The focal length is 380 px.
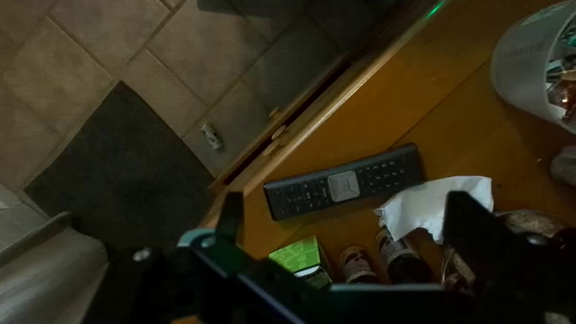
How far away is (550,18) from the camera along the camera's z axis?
33.2 cm

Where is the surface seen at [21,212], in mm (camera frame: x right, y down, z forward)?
(-992, 188, 1366)

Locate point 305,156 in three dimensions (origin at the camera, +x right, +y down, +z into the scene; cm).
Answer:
(2.1, -0.7, 46.5)

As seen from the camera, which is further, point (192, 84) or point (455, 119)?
point (192, 84)

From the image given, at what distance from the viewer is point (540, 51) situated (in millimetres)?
320

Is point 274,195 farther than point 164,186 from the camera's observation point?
No

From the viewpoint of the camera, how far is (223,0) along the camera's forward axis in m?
1.171

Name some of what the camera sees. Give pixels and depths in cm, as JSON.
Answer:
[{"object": "black remote", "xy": [344, 183], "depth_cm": 45.4}, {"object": "napkin", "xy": [416, 207], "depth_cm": 47.1}]

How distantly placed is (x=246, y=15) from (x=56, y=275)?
101.4 cm

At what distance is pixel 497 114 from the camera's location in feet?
1.473

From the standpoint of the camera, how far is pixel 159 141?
132.1 centimetres

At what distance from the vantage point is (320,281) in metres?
0.421

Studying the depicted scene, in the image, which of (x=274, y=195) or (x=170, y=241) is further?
(x=170, y=241)

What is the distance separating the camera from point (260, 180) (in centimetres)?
47.5

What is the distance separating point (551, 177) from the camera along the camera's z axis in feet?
1.535

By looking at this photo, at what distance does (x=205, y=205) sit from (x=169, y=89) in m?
0.437

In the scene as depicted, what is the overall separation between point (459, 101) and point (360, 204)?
0.168m

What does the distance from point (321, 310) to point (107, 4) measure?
1361 mm
